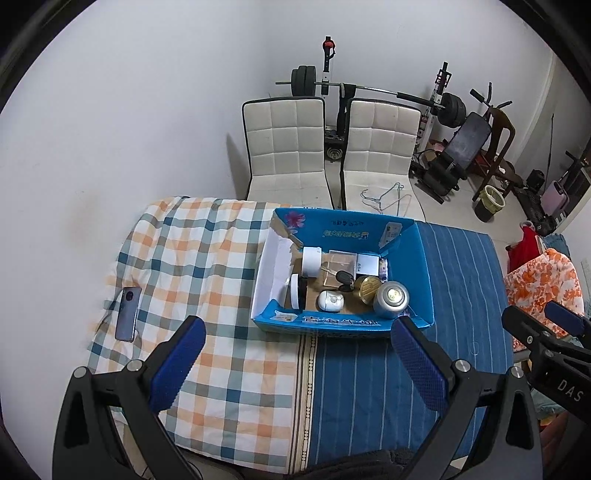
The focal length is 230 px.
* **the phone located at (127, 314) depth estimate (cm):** 45.1
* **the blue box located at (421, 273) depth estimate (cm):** 40.7
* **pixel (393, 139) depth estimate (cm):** 98.4
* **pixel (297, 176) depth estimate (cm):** 114.2
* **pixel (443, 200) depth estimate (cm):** 159.2
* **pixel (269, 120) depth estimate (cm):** 93.3
